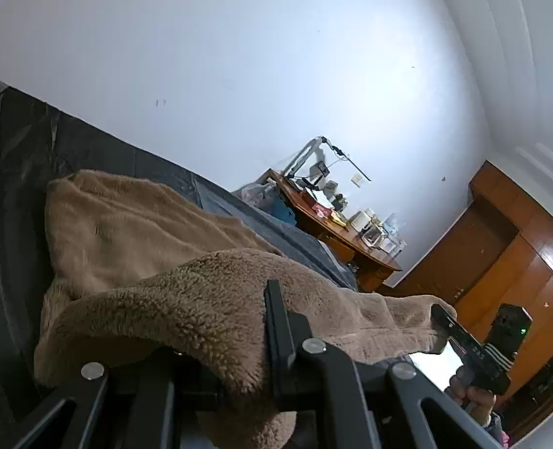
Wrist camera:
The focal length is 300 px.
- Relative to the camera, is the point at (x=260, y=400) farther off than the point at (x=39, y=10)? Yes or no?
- No.
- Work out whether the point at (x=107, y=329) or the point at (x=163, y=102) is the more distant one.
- The point at (x=163, y=102).
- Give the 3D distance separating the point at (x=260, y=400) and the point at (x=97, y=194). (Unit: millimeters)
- 399 mm.
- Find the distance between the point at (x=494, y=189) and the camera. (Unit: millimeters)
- 3436 mm.
